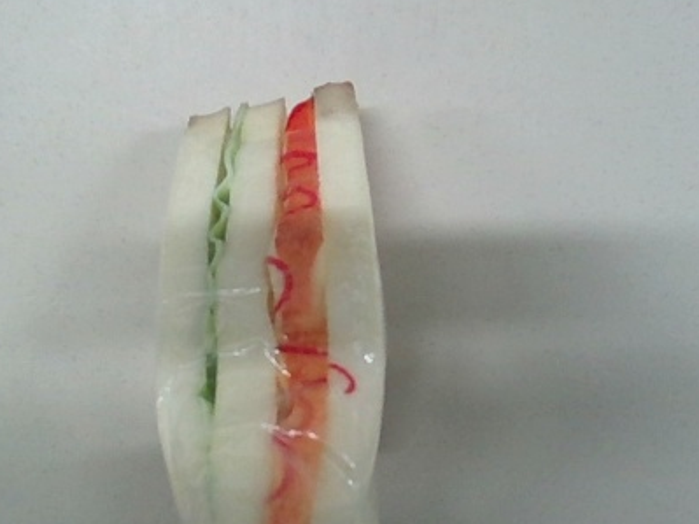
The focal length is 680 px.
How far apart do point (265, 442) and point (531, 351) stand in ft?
0.429

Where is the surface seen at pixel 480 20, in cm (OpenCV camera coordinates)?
(3.9, -7.2, 21.0)

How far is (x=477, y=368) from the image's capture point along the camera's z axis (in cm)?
23.1

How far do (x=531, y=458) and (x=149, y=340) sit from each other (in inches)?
5.46

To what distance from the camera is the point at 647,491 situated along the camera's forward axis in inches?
9.61

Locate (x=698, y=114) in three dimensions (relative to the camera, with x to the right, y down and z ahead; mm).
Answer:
(109, -45, 219)

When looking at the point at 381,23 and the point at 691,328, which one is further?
the point at 691,328

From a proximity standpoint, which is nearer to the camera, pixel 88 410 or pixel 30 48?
pixel 30 48

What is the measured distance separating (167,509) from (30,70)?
0.495 ft

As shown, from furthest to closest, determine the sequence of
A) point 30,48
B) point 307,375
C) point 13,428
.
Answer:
point 13,428 → point 30,48 → point 307,375

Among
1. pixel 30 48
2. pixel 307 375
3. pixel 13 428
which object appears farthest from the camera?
pixel 13 428

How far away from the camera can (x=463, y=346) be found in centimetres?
22.9

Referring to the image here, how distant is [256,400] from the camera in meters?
0.130

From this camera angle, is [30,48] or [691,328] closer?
[30,48]

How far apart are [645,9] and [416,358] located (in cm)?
12.8

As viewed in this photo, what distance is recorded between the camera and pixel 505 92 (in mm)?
214

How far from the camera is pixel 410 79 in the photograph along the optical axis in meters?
0.212

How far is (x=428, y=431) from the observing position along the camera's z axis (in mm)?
234

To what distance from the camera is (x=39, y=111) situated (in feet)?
0.673

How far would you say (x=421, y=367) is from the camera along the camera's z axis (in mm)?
229

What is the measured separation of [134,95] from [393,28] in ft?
0.263

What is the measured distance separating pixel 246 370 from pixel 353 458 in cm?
2.7

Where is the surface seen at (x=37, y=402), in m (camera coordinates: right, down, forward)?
(-0.106, 0.047, 0.222)
